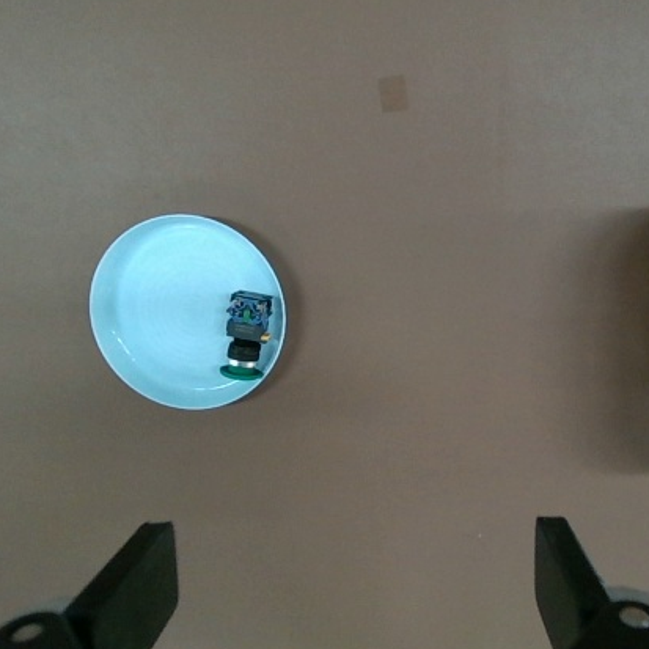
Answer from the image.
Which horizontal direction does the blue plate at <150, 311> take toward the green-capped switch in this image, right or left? Right.
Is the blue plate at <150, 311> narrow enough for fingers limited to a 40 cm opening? Yes.
